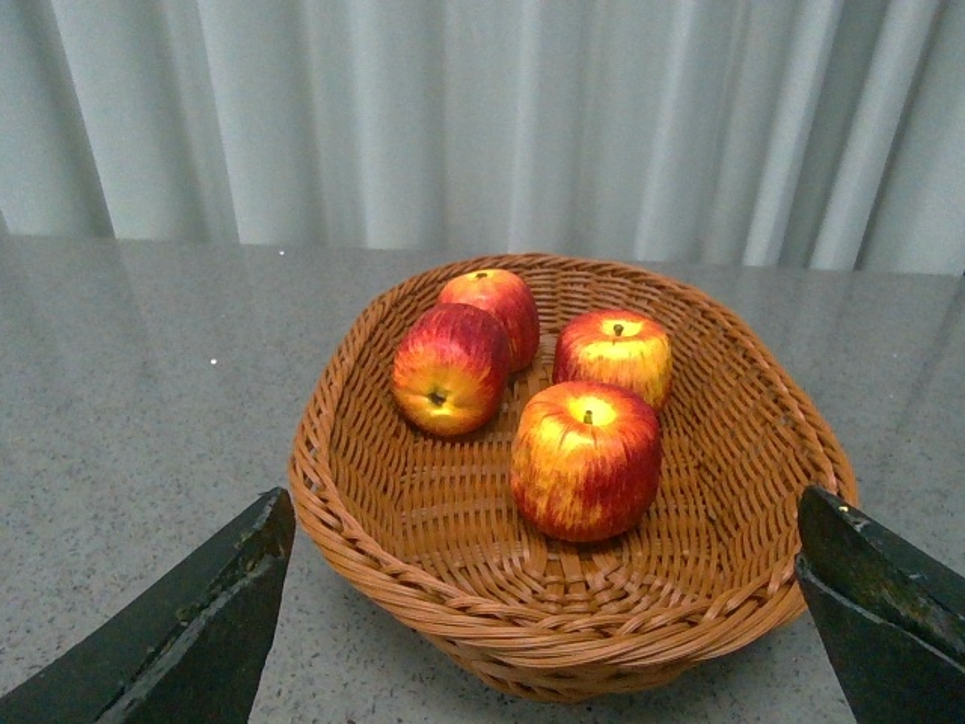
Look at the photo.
Q1. Tell me the distance from the viewpoint to the apples at x=587, y=460.
A1. Around 0.245 m.

Q2. Gripper needs to go left or right to reach the apples at x=587, y=460?
A2. Right, I think.

